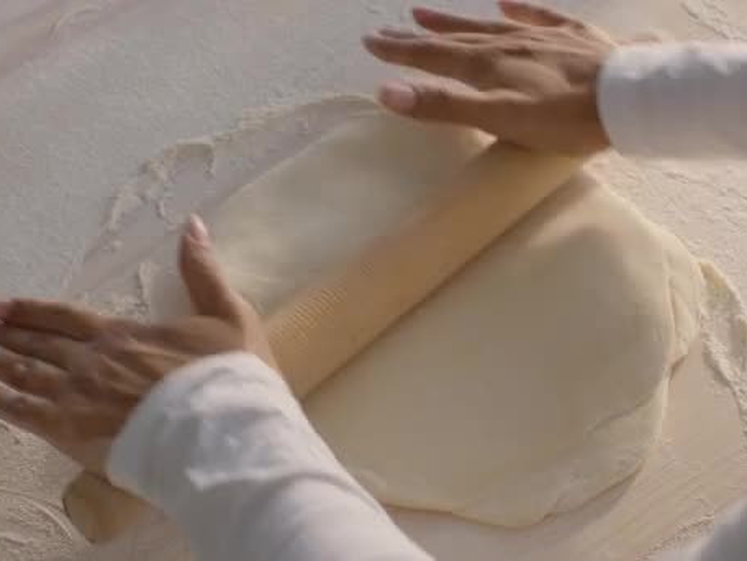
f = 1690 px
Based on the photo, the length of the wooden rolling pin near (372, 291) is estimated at 0.380 m.
